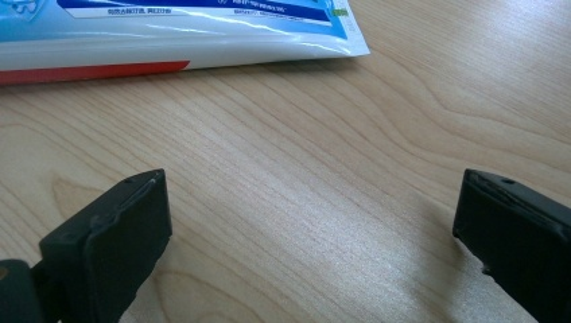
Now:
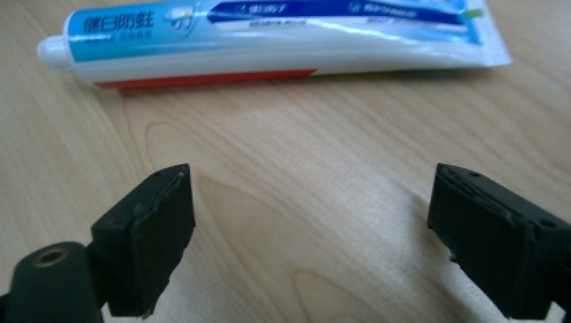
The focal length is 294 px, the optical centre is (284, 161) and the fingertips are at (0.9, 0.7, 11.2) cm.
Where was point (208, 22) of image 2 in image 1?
[59, 7]
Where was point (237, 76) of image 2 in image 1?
[103, 69]
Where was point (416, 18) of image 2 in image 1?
[284, 12]
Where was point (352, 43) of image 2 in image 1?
[221, 32]
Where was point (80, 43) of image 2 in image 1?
out of view
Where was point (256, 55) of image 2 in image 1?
[119, 45]
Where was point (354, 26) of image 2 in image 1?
[222, 15]
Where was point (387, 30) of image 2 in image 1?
[255, 20]
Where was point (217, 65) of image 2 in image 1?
[76, 56]
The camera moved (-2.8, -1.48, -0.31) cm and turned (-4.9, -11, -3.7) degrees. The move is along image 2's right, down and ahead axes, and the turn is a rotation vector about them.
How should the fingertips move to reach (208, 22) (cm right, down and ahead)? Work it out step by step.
Same point in image 1: (59, 7)
Lens distortion: small
Without the rotation = (59, 7) rotated by (4.9, 11, 3.7) degrees = (140, -18)
Parallax in x = 140 − 208 = -68 px
Pixels from centre = 140 − 284 = -144 px
Depth = (focal length × move right − pixels from centre × move ahead) ÷ parallax = (294 × (-2.8) − (-144) × (-0.31)) ÷ (-68) = (-823.2 − 44.64) ÷ (-68) = -867.84 ÷ (-68) = 12.8 cm
Right of the camera = (x − centre x) × depth ÷ focal length = (208 − 284) × 12.8 ÷ 294 = -3.3 cm
Down from the camera = (y − centre y) × depth ÷ focal length = (22 − 161) × 12.8 ÷ 294 = -6.1 cm
Offset = (right, down, depth) − fingertips = (-3.3, -6.1, 12.8) − (0.9, 0.7, 11.2) = (-4.2, -6.8, 1.6) cm
Is that point where the fingertips would close? no
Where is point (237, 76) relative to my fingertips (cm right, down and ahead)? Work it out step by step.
Same point in image 1: (103, 69)
Lens distortion: small
Without the rotation = (103, 69) rotated by (4.9, 11, 3.7) degrees = (176, 41)
Parallax in x = 176 − 237 = -61 px
Pixels from centre = 176 − 284 = -108 px
Depth = (focal length × move right − pixels from centre × move ahead) ÷ parallax = (294 × (-2.8) − (-108) × (-0.31)) ÷ (-61) = (-823.2 − 33.48) ÷ (-61) = -856.68 ÷ (-61) = 14.0 cm
Right of the camera = (x − centre x) × depth ÷ focal length = (237 − 284) × 14.0 ÷ 294 = -2.2 cm
Down from the camera = (y − centre y) × depth ÷ focal length = (76 − 161) × 14.0 ÷ 294 = -4.0 cm
Offset = (right, down, depth) − fingertips = (-2.2, -4.0, 14.0) − (0.9, 0.7, 11.2) = (-3.1, -4.7, 2.8) cm
Is that point where the fingertips would close? no
